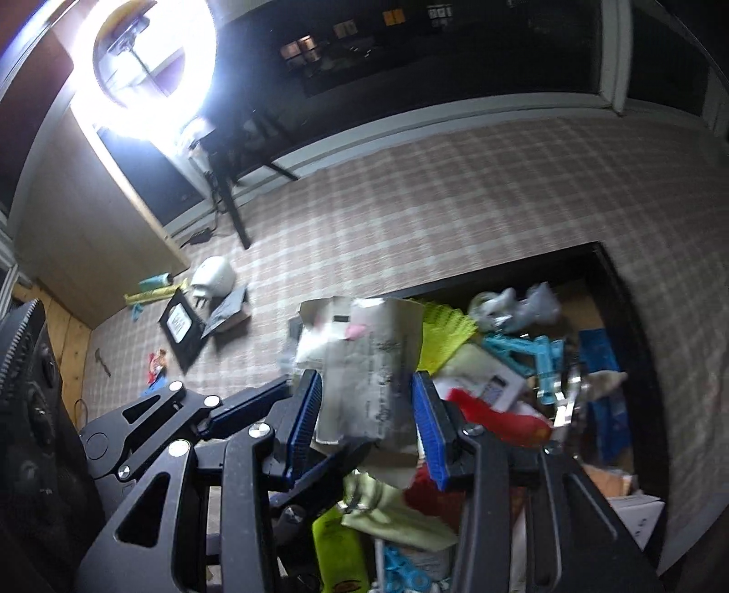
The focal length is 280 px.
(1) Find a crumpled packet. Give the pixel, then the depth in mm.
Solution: <365, 361>, 127 mm
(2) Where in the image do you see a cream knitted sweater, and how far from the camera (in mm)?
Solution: I don't see the cream knitted sweater anywhere in the frame.
